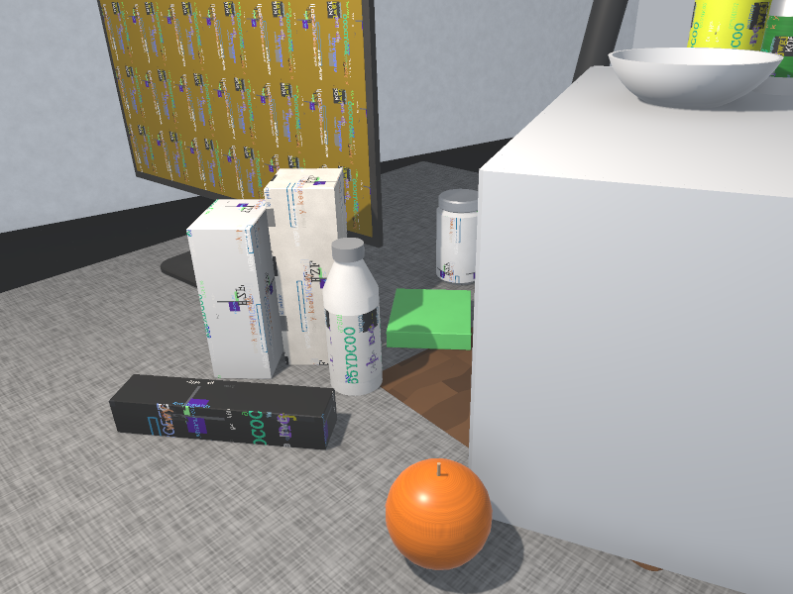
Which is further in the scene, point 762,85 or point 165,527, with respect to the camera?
point 762,85

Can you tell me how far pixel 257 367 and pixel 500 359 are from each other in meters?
0.32

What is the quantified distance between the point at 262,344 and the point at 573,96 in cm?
38.4

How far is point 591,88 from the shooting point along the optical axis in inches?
23.94

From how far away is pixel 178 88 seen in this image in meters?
0.84

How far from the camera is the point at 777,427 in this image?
13.95 inches

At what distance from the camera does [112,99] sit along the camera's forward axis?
3.43 meters

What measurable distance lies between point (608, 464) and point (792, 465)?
0.341ft

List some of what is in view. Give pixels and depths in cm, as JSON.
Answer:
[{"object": "bottle", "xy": [352, 321], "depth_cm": 58.0}, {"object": "bowl", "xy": [692, 78], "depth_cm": 47.0}]

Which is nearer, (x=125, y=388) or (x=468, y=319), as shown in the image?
(x=125, y=388)

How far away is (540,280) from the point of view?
37.3 centimetres

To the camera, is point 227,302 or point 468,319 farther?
point 468,319

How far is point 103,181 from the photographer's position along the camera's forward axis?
3568 millimetres

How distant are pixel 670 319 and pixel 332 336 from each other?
328mm

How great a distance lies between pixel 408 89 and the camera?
441.1 cm

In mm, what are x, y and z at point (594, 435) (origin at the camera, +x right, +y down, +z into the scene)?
(129, 90, 405)

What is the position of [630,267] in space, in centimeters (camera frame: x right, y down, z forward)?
(13.2, -1.6, 34.8)

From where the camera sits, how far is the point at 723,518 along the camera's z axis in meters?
0.39
